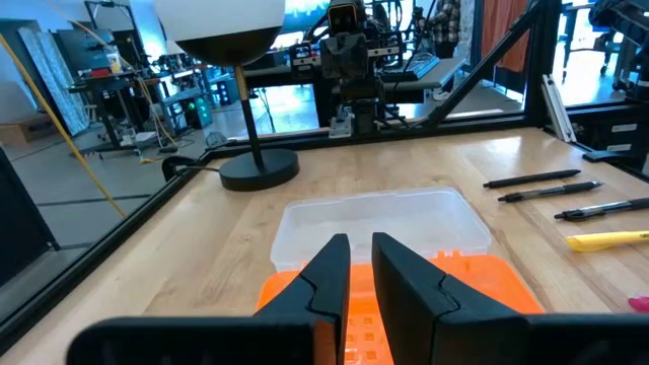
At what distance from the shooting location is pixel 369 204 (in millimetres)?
460

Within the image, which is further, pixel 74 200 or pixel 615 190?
pixel 74 200

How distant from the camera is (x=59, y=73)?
4098 millimetres

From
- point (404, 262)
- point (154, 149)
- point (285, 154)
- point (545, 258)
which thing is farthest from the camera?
point (154, 149)

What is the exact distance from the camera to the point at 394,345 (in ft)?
0.28

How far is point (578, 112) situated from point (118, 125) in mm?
4705

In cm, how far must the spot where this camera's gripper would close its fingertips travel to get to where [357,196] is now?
39.6

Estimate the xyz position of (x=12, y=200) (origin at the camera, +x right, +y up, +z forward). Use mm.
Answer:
(-1991, -93, 2057)

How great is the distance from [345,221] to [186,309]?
21.0 cm

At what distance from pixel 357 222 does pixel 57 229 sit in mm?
3022

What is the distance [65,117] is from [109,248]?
497.9cm

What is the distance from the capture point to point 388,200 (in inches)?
18.36

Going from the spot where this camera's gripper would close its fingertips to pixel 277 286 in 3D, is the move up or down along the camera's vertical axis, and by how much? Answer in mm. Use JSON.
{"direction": "down", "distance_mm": 75}

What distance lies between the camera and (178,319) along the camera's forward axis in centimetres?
3.6

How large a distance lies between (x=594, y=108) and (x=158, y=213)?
2.830ft

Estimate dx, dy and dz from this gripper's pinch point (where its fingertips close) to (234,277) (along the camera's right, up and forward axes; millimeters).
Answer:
(-115, -85, 262)

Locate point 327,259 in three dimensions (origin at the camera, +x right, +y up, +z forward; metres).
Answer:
(0.000, -0.019, 0.084)

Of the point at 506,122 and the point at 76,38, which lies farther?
the point at 76,38

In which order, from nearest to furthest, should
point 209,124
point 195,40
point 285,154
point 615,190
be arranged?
point 615,190
point 195,40
point 285,154
point 209,124

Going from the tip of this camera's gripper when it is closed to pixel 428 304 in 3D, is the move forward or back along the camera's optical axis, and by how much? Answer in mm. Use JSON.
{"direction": "back", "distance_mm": 47}

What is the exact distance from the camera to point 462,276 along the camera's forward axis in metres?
0.28

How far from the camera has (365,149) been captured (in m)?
0.70

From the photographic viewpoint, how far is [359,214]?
1.440 feet

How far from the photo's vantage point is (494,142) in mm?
637

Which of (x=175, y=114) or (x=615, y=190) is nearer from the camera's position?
(x=615, y=190)

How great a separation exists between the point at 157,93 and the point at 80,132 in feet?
5.02

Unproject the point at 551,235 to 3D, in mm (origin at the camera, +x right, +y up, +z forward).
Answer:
(242, -54, 352)
